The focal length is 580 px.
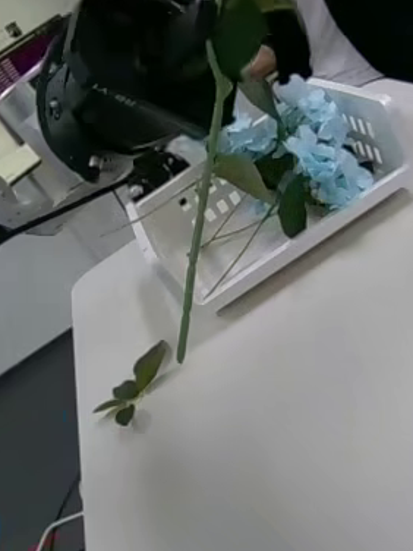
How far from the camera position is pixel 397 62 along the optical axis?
1.382 meters

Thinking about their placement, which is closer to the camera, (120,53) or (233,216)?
(120,53)

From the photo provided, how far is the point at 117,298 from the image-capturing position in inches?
38.89

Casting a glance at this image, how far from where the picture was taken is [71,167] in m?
0.465

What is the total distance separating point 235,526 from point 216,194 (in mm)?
588

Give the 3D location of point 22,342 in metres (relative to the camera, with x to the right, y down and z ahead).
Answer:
(-0.891, 0.326, 2.794)

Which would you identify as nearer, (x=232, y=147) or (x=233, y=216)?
(x=232, y=147)

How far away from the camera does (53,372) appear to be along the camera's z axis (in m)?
2.632

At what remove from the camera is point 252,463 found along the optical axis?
0.540m

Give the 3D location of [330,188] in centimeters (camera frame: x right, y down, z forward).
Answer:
(15.8, -11.0, 74.1)

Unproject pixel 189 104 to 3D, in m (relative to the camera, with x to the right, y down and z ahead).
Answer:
(-0.011, -0.112, 0.391)

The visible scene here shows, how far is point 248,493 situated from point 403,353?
7.83 inches

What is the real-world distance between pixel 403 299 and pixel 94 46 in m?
0.407

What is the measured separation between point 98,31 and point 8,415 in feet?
8.056

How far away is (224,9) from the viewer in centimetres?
34.4

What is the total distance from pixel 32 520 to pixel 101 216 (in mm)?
1303

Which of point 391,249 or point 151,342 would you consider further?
point 151,342

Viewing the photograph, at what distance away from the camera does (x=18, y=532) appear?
1892 millimetres

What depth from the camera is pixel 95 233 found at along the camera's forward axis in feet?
8.655

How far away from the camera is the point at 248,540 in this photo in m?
0.477

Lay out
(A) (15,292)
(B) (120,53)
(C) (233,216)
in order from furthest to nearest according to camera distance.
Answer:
(A) (15,292)
(C) (233,216)
(B) (120,53)

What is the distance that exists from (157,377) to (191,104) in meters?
0.430

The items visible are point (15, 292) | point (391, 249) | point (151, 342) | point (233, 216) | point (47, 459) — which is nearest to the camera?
point (391, 249)
